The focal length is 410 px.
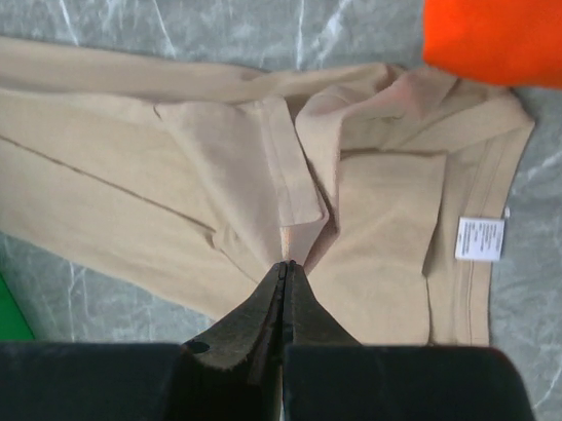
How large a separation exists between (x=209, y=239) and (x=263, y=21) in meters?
0.20

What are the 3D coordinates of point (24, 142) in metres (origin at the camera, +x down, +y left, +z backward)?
(-0.080, 0.303, -0.490)

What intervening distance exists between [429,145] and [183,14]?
0.782 feet

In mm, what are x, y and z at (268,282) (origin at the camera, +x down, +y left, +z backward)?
(21, 4, -119)

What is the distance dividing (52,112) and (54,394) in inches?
19.63

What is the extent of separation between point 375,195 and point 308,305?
23.1 cm

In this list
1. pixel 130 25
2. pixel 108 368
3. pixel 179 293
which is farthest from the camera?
pixel 179 293

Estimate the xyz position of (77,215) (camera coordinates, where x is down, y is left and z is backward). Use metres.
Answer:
(0.006, 0.234, -0.475)

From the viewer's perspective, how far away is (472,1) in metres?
0.21

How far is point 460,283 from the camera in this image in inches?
11.94

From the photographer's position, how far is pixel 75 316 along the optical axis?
0.53m

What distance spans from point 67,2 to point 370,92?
1.072 ft

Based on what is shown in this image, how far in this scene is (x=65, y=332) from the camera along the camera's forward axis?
54.8 cm

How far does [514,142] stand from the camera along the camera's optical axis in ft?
0.87

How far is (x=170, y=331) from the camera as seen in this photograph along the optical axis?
1.506ft

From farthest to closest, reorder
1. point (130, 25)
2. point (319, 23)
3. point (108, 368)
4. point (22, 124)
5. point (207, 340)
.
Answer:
point (22, 124), point (130, 25), point (319, 23), point (207, 340), point (108, 368)

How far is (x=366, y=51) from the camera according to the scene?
29.7 centimetres

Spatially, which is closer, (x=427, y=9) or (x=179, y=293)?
(x=427, y=9)

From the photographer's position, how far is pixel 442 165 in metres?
0.29

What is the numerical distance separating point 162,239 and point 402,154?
255 mm

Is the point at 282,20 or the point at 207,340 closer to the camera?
the point at 207,340

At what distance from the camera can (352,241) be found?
13.20 inches

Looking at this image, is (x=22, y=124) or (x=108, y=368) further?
(x=22, y=124)
